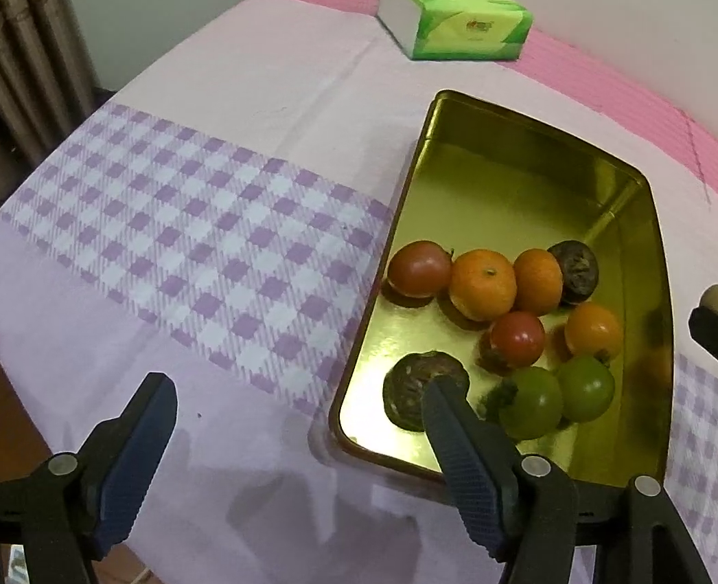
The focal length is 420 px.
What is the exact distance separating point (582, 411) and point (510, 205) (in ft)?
0.485

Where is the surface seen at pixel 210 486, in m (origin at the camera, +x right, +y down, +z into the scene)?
(-0.067, 0.093, 0.175)

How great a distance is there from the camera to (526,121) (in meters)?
0.259

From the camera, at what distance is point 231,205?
9.80 inches

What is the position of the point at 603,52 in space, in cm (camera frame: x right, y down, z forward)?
(33.4, -29.9, 41.9)

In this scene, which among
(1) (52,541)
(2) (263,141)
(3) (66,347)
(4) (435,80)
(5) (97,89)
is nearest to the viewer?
(1) (52,541)

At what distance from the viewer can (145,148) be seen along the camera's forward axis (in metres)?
0.264

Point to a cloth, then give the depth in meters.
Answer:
(172, 214), 0.242 meters

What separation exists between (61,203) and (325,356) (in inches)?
8.23

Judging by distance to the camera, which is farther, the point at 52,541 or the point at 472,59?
the point at 472,59

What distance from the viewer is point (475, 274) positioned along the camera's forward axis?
21.5 centimetres

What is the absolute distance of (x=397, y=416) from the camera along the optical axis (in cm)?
20.4

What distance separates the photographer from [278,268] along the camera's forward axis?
23.3 cm

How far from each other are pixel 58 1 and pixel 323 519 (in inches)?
42.91

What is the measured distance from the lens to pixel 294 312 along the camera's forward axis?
223mm

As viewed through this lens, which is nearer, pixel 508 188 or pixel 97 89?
pixel 508 188

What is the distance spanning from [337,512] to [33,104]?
106.5cm

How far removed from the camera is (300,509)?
17.7 cm
